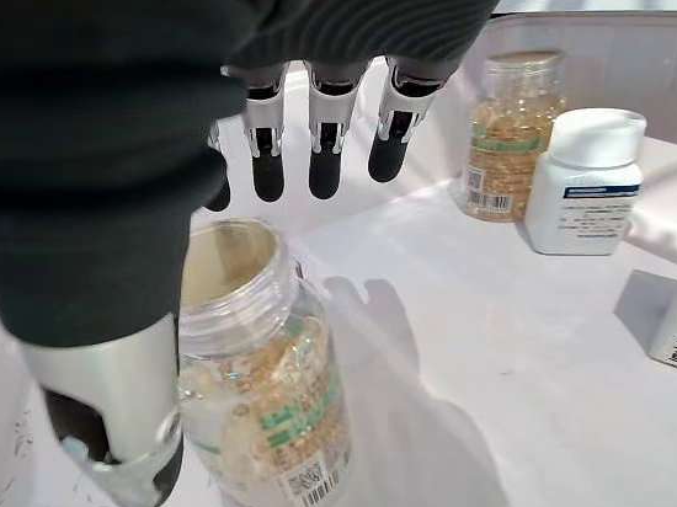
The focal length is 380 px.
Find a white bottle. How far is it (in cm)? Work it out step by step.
Location: (580, 183)
Edge pixels: (569, 255), (605, 108)
Span in pixels = sqrt((605 - 569)^2 + (255 - 108)^2) = 151 px
Physical span: about 7.4 cm
Distance from the camera = focal length * physical span / span in pixels = 380 * 7.4 / 151 = 18.6 cm
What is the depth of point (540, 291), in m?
0.192
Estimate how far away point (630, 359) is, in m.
0.155
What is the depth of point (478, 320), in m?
0.187
